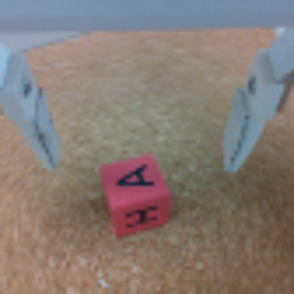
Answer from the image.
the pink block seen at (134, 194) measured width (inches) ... 1.2
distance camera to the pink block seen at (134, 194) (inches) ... 7.9
